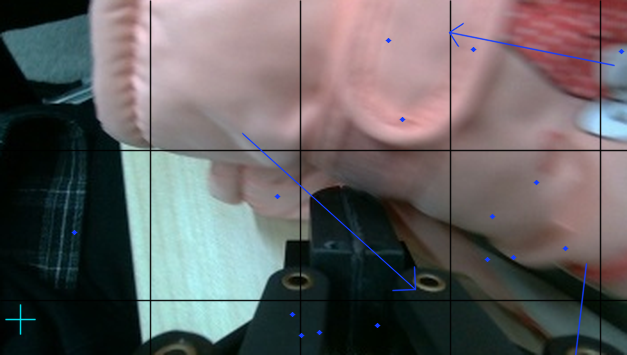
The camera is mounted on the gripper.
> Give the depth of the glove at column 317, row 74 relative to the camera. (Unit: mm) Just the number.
76
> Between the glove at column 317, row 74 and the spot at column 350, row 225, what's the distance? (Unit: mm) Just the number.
32
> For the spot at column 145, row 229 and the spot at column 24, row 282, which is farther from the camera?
spot at column 24, row 282
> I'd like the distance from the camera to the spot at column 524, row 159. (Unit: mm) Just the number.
76
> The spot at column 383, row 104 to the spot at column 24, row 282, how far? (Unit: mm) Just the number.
237
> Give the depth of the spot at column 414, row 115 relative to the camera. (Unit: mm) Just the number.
74
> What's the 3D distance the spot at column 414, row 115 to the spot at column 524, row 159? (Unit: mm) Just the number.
23
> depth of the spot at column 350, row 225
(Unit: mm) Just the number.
84
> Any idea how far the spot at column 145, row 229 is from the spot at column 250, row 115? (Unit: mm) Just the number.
94
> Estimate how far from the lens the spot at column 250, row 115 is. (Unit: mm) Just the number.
80
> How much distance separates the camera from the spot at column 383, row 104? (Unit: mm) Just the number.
74
